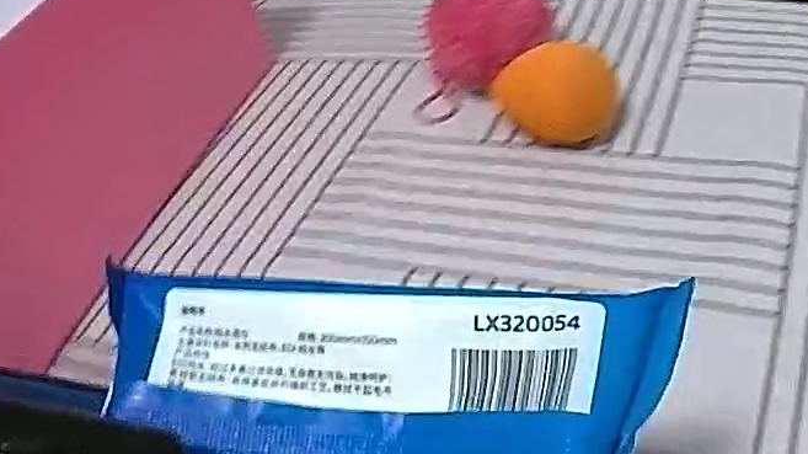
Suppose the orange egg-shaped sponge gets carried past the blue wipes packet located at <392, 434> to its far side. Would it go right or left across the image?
Left
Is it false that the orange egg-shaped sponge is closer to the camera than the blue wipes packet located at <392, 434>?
Yes
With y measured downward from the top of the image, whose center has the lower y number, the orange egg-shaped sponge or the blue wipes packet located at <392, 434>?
The orange egg-shaped sponge
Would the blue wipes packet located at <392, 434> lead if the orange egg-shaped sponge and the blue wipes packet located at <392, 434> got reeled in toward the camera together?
Yes
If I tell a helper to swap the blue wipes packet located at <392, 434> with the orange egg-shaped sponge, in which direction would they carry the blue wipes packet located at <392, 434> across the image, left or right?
Right
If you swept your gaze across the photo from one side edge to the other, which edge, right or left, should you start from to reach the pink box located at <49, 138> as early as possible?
Left
